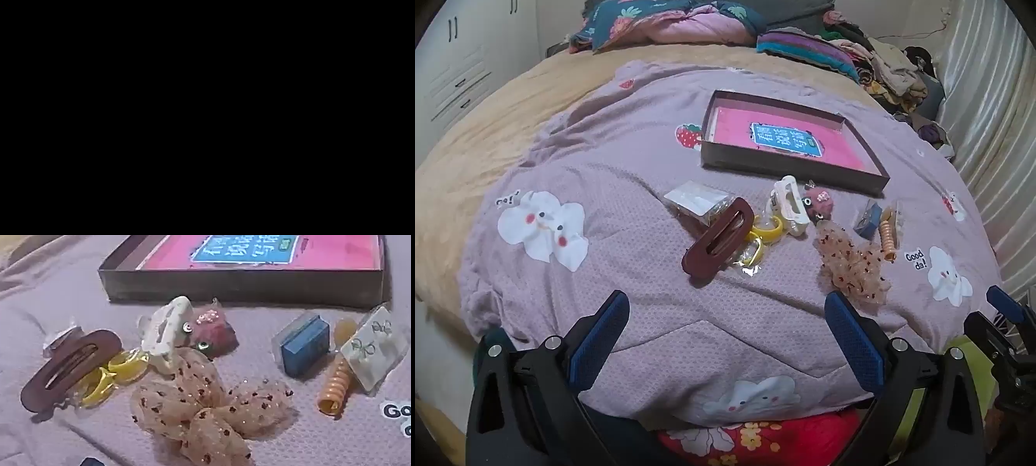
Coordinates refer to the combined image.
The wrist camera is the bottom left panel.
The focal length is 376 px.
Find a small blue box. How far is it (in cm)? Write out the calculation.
Pixel: (302, 343)
Edges: (286, 325), (319, 363)
Size in the image = sqrt((319 - 286)^2 + (363 - 325)^2) = 50 px
True size ≈ 4.0 cm
Distance = focal length * true size / size in the image = 376 * 4.0 / 50 = 30.1 cm
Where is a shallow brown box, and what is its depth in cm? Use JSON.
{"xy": [247, 295], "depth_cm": 36.1}
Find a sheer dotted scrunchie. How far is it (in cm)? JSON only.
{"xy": [211, 417], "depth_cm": 23.7}
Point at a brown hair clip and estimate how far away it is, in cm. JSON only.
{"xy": [70, 369], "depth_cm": 29.9}
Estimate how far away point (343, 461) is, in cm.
23.4
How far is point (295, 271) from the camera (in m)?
0.334
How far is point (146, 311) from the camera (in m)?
0.381
